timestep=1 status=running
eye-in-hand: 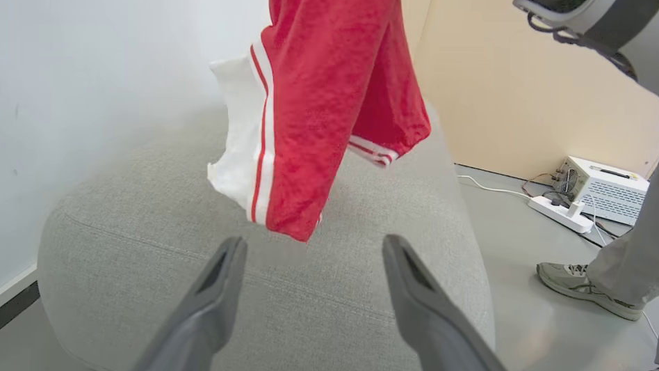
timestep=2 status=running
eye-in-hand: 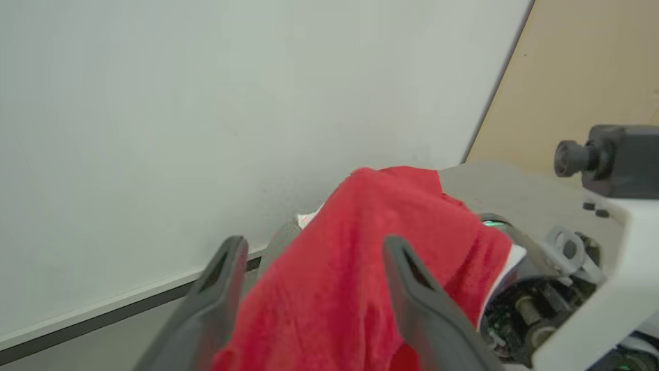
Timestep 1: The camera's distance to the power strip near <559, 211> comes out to 133 cm.
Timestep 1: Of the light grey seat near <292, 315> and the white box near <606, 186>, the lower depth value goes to the light grey seat.
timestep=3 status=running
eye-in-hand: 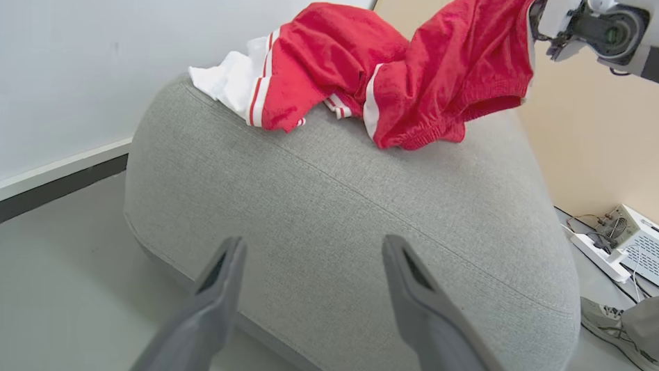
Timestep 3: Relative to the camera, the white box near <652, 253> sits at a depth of 128 cm.
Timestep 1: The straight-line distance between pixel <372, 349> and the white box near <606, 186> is 144 cm.
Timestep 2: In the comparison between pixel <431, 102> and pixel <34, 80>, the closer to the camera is pixel <34, 80>.
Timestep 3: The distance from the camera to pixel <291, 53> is 38 cm.
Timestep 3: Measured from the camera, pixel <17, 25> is 39 cm away.
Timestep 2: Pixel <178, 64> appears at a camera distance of 59 cm.
